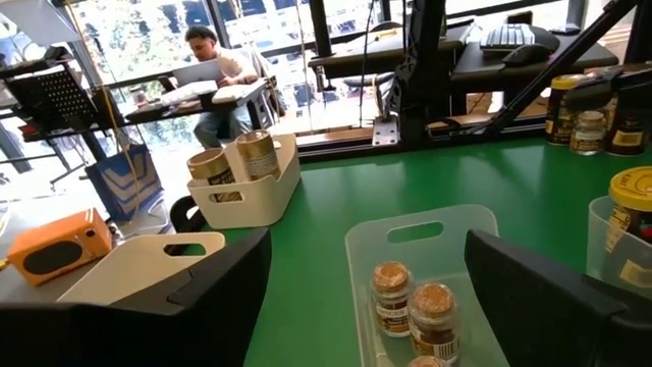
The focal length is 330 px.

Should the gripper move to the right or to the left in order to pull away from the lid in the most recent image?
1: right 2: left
2
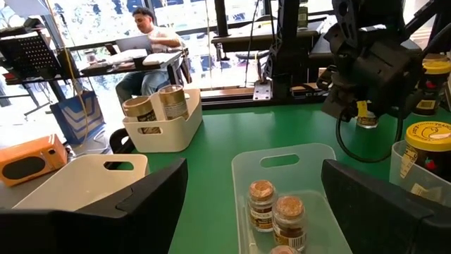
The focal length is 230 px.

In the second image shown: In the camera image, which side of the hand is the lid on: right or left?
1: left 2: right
2
